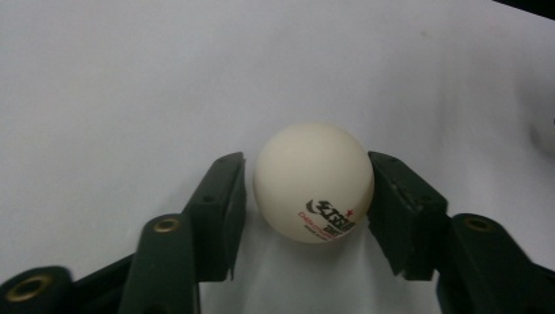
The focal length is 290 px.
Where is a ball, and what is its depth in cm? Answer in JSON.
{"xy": [313, 181], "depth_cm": 6.8}
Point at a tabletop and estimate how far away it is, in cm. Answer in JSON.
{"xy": [131, 79], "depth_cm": 14.0}
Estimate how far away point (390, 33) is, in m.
0.19
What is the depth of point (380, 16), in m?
0.20
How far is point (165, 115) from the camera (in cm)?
13.0
